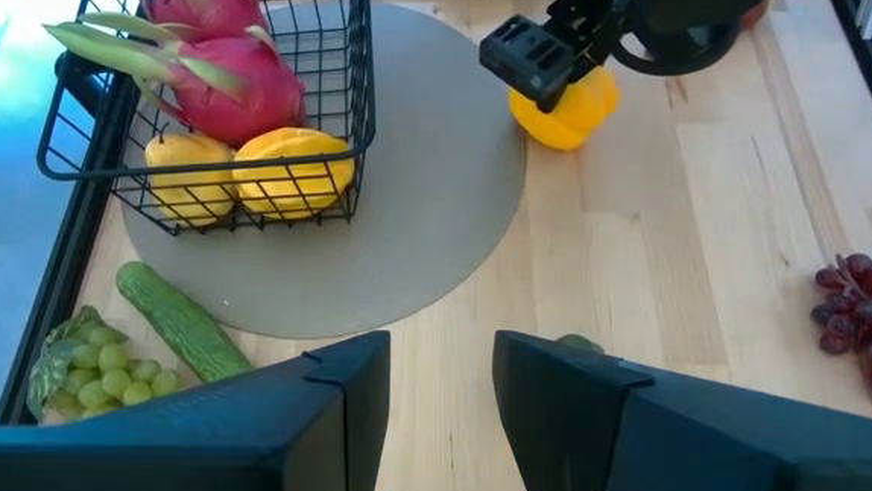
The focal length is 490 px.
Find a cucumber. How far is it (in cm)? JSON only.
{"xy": [186, 326], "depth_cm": 36.8}
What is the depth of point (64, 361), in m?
0.340
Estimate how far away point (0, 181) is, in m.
1.625
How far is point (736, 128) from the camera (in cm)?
46.7
